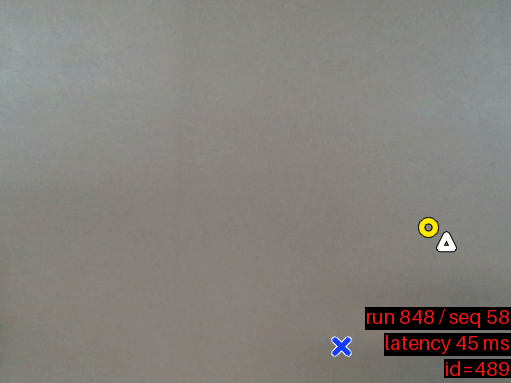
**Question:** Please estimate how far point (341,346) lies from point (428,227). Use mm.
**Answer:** Approx. 156 millimeters

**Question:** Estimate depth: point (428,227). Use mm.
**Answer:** Approx. 594 millimeters

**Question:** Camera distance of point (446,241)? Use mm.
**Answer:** Approx. 596 millimeters

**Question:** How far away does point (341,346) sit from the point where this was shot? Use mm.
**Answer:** Approx. 601 millimeters

